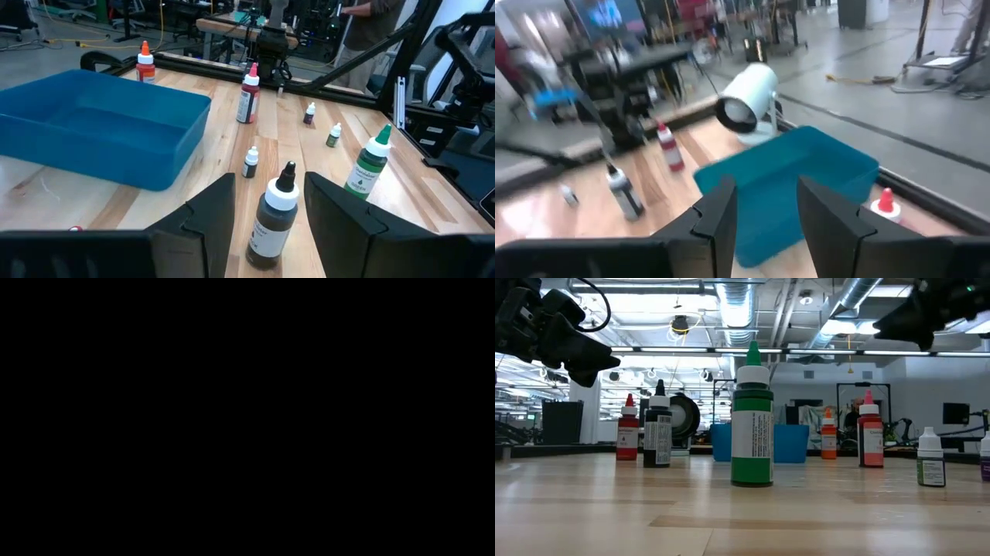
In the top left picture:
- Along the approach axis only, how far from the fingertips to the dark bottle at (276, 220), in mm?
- 81 millimetres
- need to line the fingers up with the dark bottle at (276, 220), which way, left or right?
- right
